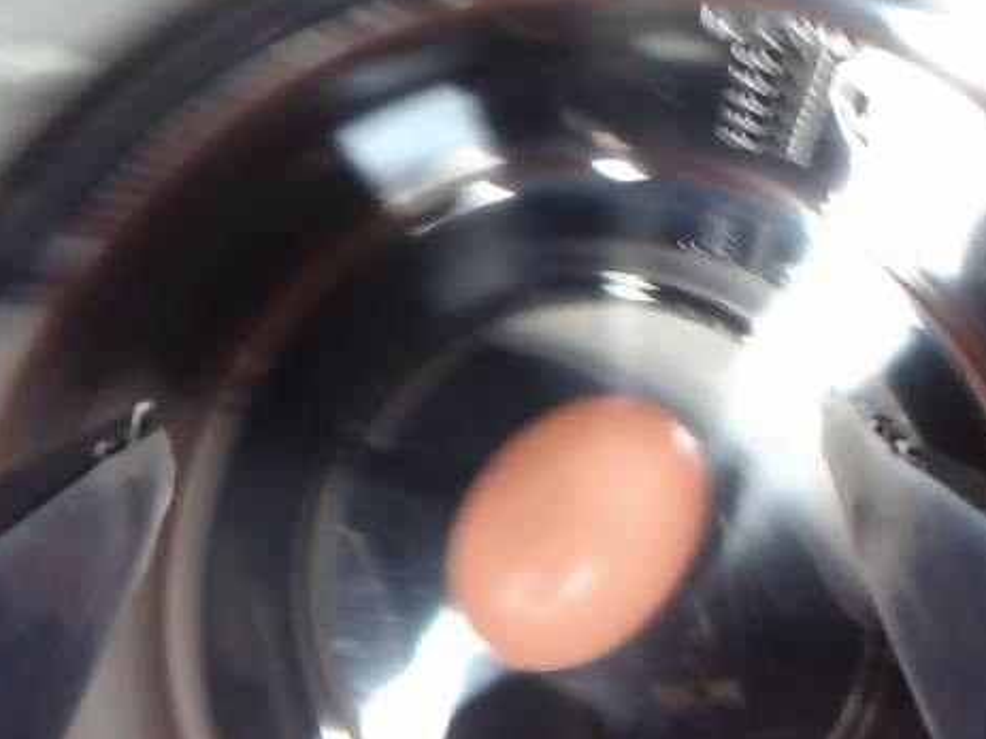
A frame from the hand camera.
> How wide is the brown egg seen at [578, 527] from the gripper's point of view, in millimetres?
56 mm
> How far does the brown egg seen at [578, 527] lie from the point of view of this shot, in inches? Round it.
7 in
